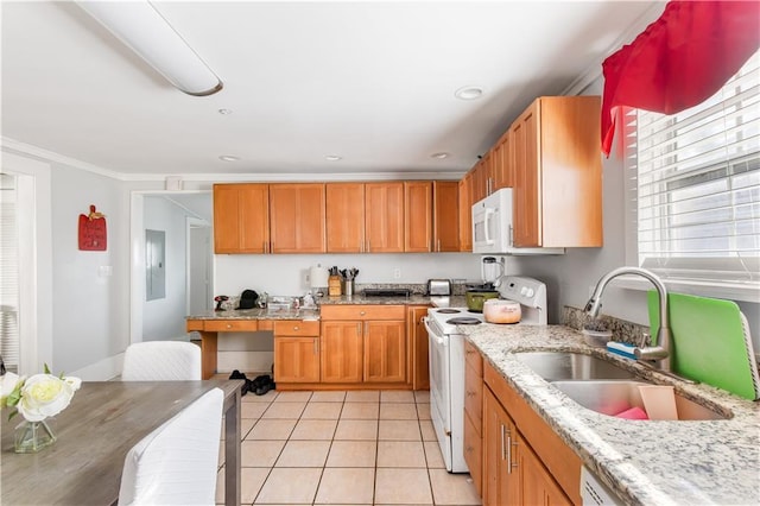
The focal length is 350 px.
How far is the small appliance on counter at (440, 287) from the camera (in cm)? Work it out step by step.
Edges: (426, 287), (451, 287)
Real size ≈ 28.4 cm
Size in pixels = 451 - 426 = 25 px
Depth = focal length · real size / size in pixels = 350 · 28.4 / 25 = 397.6 cm
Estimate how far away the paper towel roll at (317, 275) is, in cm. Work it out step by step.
Edges: (319, 264), (319, 289)
Real size ≈ 28.6 cm
Size in pixels = 289 - 264 = 25 px
Depth = focal length · real size / size in pixels = 350 · 28.6 / 25 = 400.4 cm
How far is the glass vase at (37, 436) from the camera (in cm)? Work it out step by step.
Edges: (14, 437), (56, 437)
Real size ≈ 13.6 cm
Size in pixels = 56 - 14 = 42 px
Depth = focal length · real size / size in pixels = 350 · 13.6 / 42 = 113.3 cm
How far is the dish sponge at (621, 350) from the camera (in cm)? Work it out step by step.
Edges: (606, 346), (636, 354)
Real size ≈ 12.7 cm
Size in pixels = √((636 - 606)² + (354 - 346)²) = 31 px
Depth = focal length · real size / size in pixels = 350 · 12.7 / 31 = 143.4 cm
